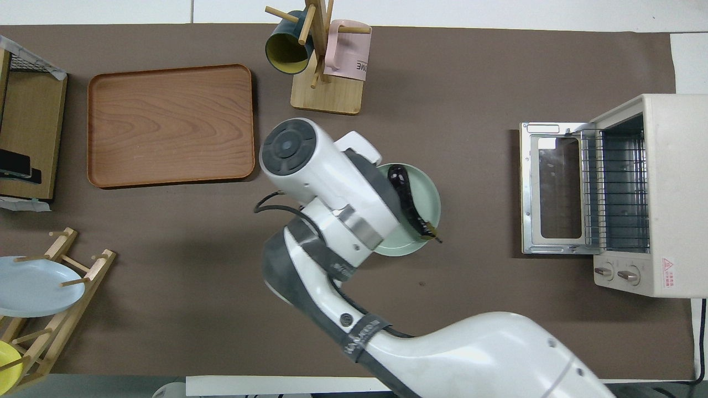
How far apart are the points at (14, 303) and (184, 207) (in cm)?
33.2
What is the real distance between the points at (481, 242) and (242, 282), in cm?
53.9
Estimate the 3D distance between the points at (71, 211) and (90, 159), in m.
0.124
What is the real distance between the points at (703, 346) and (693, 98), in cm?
53.9
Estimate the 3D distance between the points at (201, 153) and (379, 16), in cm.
52.1
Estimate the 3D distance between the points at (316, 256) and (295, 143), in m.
0.121
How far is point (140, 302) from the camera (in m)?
0.824
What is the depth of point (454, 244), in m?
0.844
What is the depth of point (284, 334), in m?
0.824
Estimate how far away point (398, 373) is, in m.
0.359
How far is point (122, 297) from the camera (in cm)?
82.6
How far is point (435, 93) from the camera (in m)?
0.879
